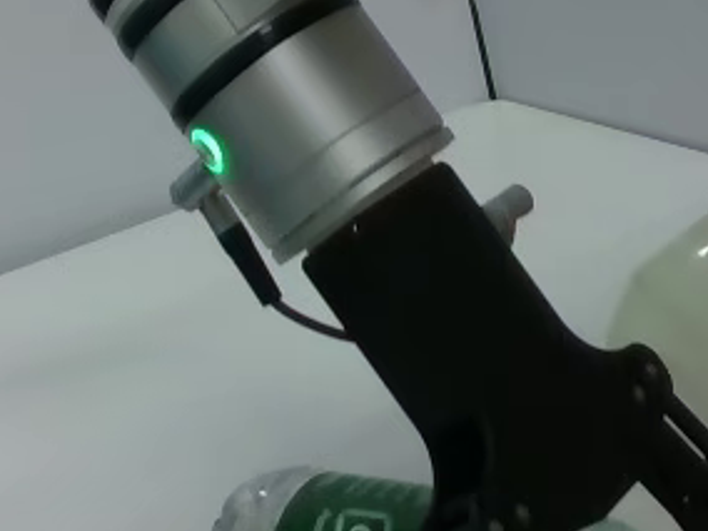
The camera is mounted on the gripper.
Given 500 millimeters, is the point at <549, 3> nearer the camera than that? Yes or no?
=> No.
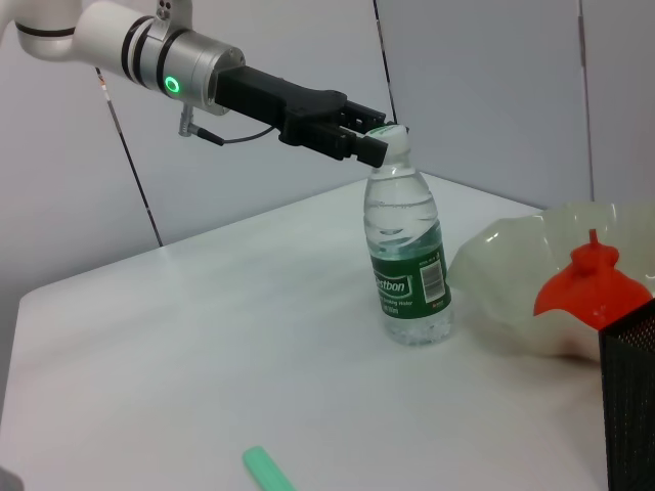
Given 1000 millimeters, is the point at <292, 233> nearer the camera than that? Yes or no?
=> Yes.
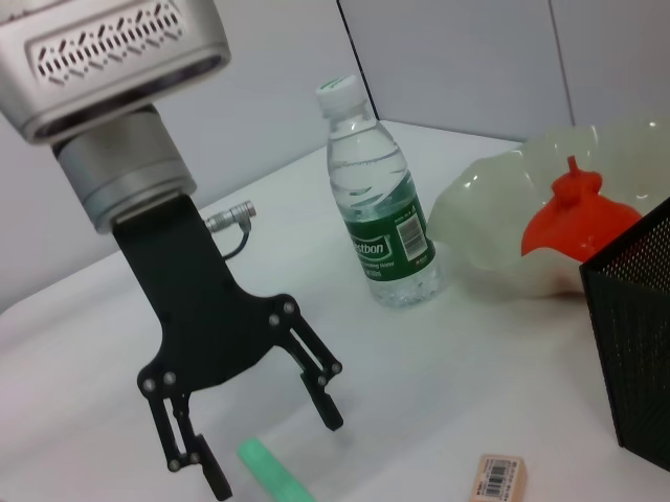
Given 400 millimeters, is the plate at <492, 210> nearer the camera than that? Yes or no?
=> No.
